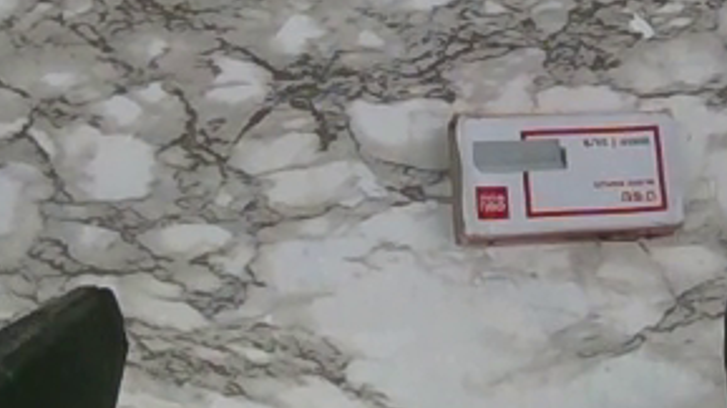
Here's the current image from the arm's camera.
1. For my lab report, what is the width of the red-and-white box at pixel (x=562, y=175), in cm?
A grasp on the red-and-white box at pixel (x=562, y=175) requires a jaw opening of about 3.8cm.
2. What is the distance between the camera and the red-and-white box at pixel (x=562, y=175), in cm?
The camera is separated from the red-and-white box at pixel (x=562, y=175) by 32.8cm.
